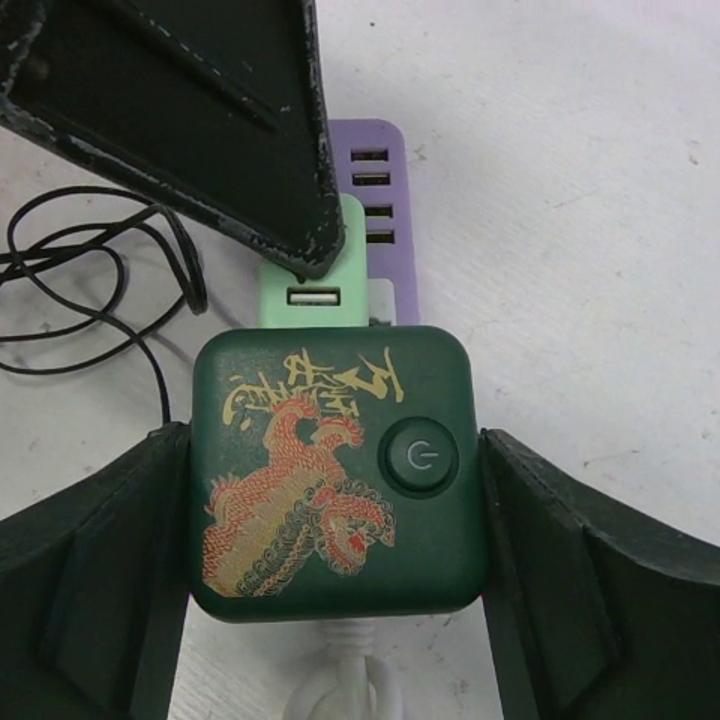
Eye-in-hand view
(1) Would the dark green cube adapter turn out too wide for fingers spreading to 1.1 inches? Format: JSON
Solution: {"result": true}
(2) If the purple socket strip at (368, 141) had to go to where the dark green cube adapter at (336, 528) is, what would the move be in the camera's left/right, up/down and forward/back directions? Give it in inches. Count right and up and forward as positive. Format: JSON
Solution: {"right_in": 0, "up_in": -4, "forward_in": -4}
